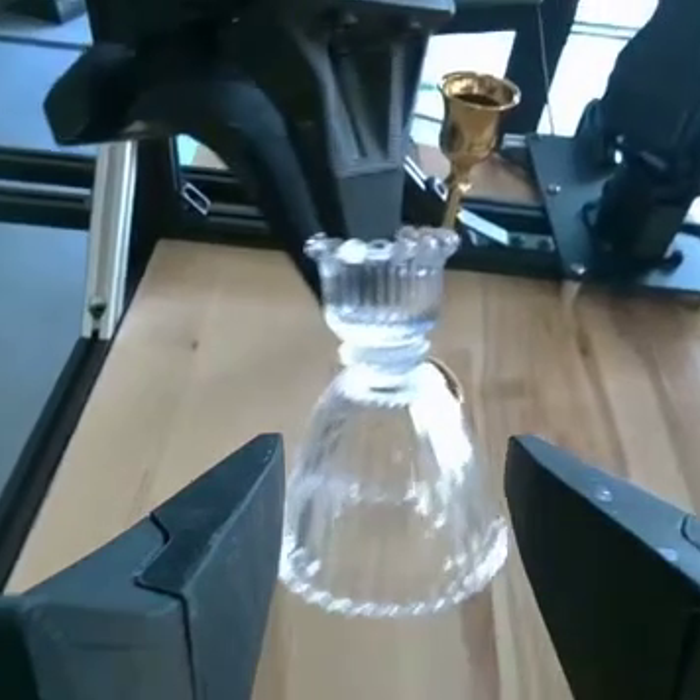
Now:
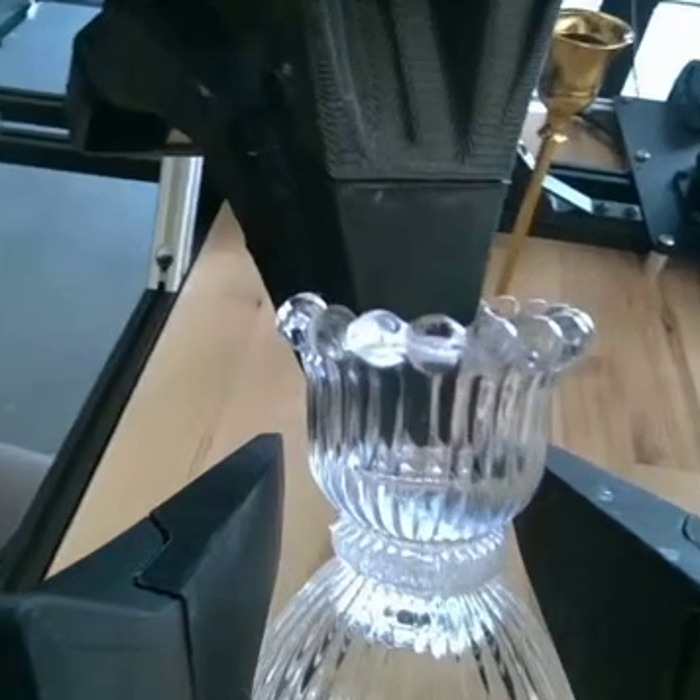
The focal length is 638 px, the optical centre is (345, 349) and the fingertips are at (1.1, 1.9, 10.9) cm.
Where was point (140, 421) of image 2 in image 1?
[79, 463]
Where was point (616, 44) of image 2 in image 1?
[506, 105]
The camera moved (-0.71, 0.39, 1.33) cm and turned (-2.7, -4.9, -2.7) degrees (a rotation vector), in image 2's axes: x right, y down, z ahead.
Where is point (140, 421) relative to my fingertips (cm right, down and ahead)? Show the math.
Match in image 1: (79, 463)
Lens distortion: small
Corrected for the turn = (79, 463) rotated by (2.7, 4.9, 2.7) degrees = (138, 418)
Shift in y = 418 - 421 = -3 px, too small to triangulate
Estimated depth ≈ 33.6 cm
Right of the camera = (x - centre x) * depth / focal length = (140 - 345) * 33.6 / 638 = -10.8 cm
Down from the camera = (y - centre y) * depth / focal length = (421 - 349) * 33.6 / 638 = 3.8 cm
Offset = (right, down, depth) - fingertips = (-10.8, 3.8, 33.6) - (1.1, 1.9, 10.9) = (-11.9, 1.9, 22.7) cm
Between the fingers? no
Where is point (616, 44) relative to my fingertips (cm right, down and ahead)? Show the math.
Match in image 1: (506, 105)
Lens distortion: small
Corrected for the turn = (506, 105) rotated by (2.7, 4.9, 2.7) degrees = (582, 72)
Shift in x = 582 - 616 = -34 px
Pixels from centre = 582 - 345 = 237 px
Depth = (focal length * move right - pixels from centre * move ahead) / shift = (638 * (-0.71) - 237 * 1.33) / (-34) = (-452.98 - 315.21) / (-34) = -768.19 / (-34) = 22.6 cm
Right of the camera = (x - centre x) * depth / focal length = (616 - 345) * 22.6 / 638 = 9.6 cm
Down from the camera = (y - centre y) * depth / focal length = (44 - 349) * 22.6 / 638 = -10.8 cm
Offset = (right, down, depth) - fingertips = (9.6, -10.8, 22.6) - (1.1, 1.9, 10.9) = (8.5, -12.7, 11.7) cm
Between the fingers? no
